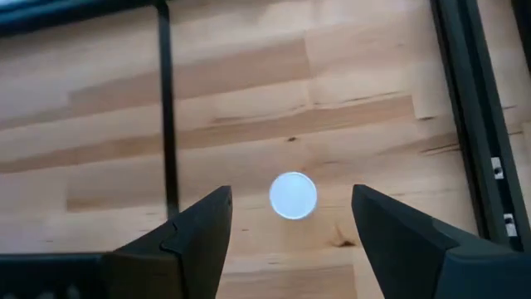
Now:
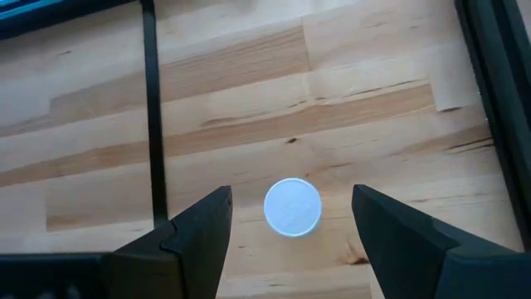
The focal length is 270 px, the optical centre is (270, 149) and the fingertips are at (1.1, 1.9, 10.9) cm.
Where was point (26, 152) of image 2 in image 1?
[45, 140]
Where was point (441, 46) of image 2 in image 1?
[423, 63]
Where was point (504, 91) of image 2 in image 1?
[469, 106]
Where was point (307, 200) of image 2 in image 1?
[304, 191]
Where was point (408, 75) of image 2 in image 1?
[393, 87]
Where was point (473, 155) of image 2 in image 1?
[443, 157]
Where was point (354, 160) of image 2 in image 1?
[345, 158]
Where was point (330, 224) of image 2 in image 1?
[323, 212]
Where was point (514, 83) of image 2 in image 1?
[478, 100]
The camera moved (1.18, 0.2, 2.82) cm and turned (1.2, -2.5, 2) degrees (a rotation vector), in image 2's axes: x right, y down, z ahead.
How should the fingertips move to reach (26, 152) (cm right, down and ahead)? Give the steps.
Same point in image 1: (45, 140)
Lens distortion: small
Corrected for the turn = (45, 140) rotated by (-1.2, 2.5, -2) degrees = (64, 153)
Disparity in x = 64 - 26 = 38 px
Pixels from centre = 64 - 270 = -206 px
Depth = (focal length * move right - pixels from centre * move ahead) / disparity = (270 * 1.18 - (-206) * 2.82) / 38 = (318.6 - (-580.92)) / 38 = 899.52 / 38 = 23.7 cm
Right of the camera ~ -21.8 cm
Down from the camera ~ 0.2 cm
From the fingertips = (right, down, depth) - fingertips = (-21.8, 0.2, 23.7) - (1.1, 1.9, 10.9) = (-22.9, -1.7, 12.8) cm
Would closing now pinch that exact spot? no
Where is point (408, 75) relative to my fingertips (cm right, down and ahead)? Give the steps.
Same point in image 1: (393, 87)
Lens distortion: small
Corrected for the turn = (393, 87) rotated by (-1.2, 2.5, -2) degrees = (405, 87)
Disparity in y = 87 - 75 = 12 px
Pixels from centre = 87 - 149 = -62 px
Depth = (focal length * move down - pixels from centre * move ahead) / disparity = (270 * 0.2 - (-62) * 2.82) / 12 = (54 - (-174.84)) / 12 = 228.84 / 12 = 19.1 cm
Right of the camera = (x - centre x) * depth / focal length = (408 - 270) * 19.1 / 270 = 9.8 cm
Down from the camera = (y - centre y) * depth / focal length = (75 - 149) * 19.1 / 270 = -5.2 cm
From the fingertips = (right, down, depth) - fingertips = (9.8, -5.2, 19.1) - (1.1, 1.9, 10.9) = (8.7, -7.1, 8.2) cm
Would closing now pinch that exact spot? no
